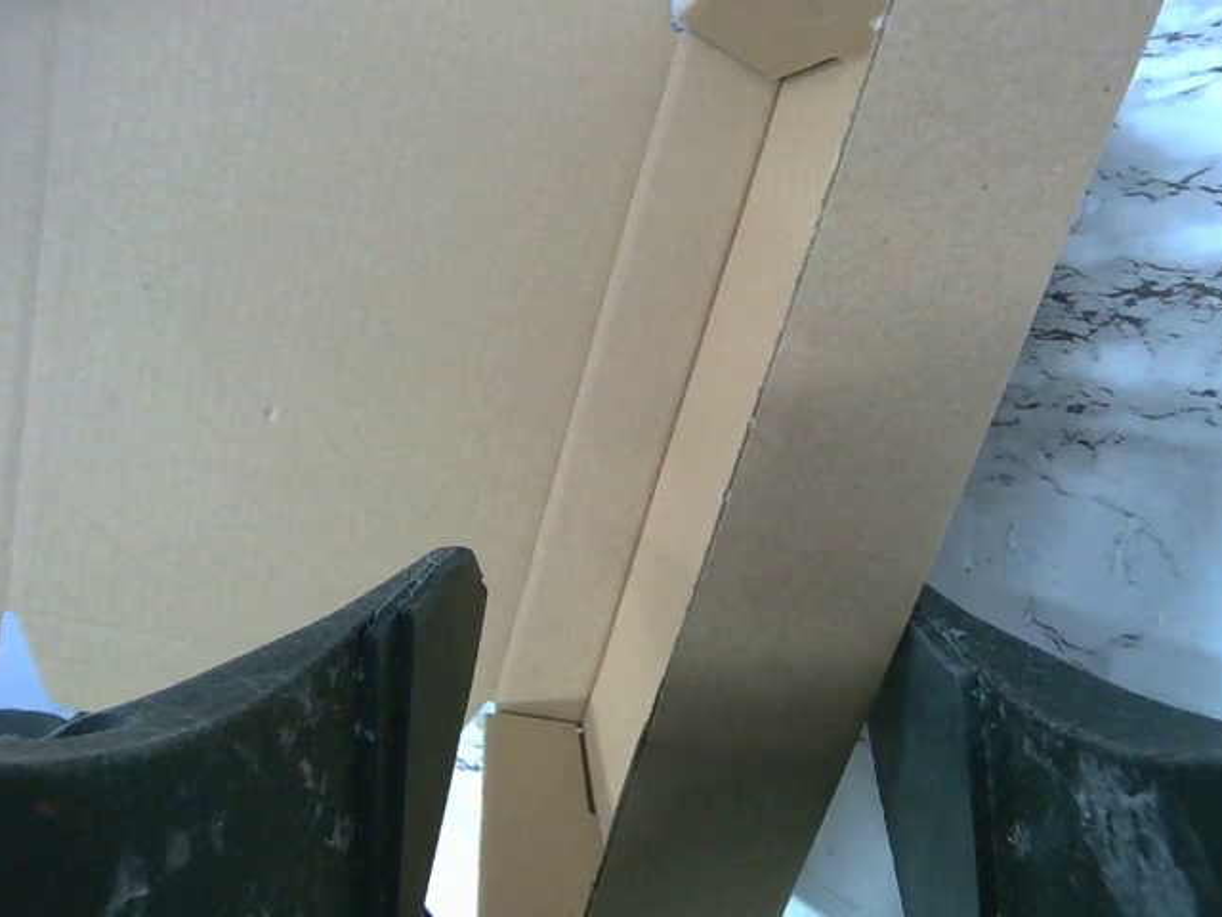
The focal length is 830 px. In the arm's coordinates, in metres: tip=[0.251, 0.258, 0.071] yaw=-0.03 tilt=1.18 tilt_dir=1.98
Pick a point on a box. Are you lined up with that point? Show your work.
Box: at (552, 285)
Going straight down, the gripper lands at: (842, 566)
Offset right in the picture ≈ -0.058 m
Offset up in the picture ≈ 0.071 m
Picture right, in the arm's axes = (cos(yaw), sin(yaw)) = (cos(-0.03), sin(-0.03)) = (1.000, -0.030)
Picture up, in the arm's axes = (-sin(yaw), cos(yaw)) = (0.030, 1.000)
Move = offset right · picture right + offset up · picture up = -0.058 · (1.000, -0.030) + 0.071 · (0.030, 1.000) = (-0.056, 0.073) m
Goal = tip + move = (0.251, 0.258) + (-0.056, 0.073) = (0.195, 0.331) m
Distance to move = √((-0.056)² + 0.073²) = 0.092 m
Lined up (within 0.02 m)? 0.092 ≥ 0.02, so no
